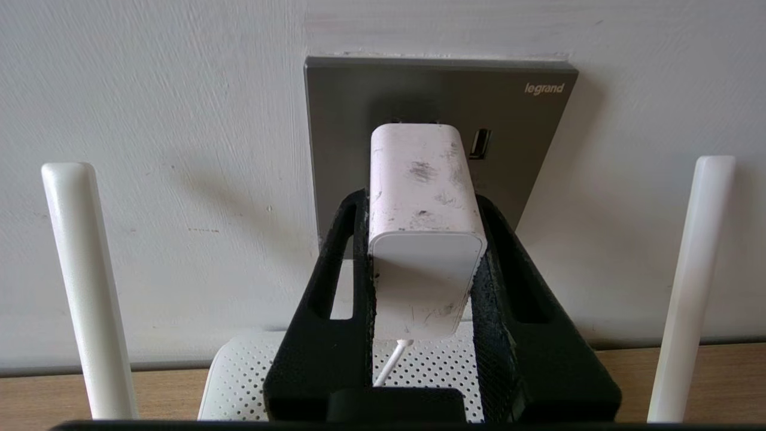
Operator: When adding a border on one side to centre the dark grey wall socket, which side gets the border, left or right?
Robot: Right.
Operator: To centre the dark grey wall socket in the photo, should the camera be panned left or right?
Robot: Right.
